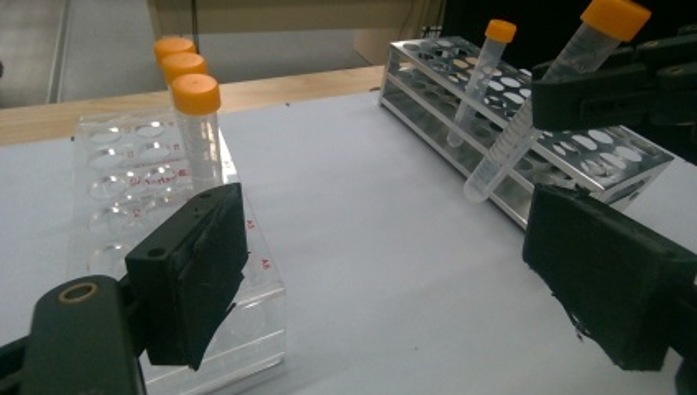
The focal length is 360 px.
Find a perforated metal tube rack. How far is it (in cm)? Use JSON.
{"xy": [605, 160], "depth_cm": 25.3}
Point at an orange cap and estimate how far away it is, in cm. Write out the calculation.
Location: (194, 86)
Edge pixels: (173, 94), (219, 94)
Size in the image = 219 - 173 = 46 px
Real size: about 2.0 cm
Distance = focal length * real size / size in the image = 360 * 2.0 / 46 = 15.7 cm
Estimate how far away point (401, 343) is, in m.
0.213
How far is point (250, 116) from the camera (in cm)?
36.7
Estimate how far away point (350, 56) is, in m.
2.249
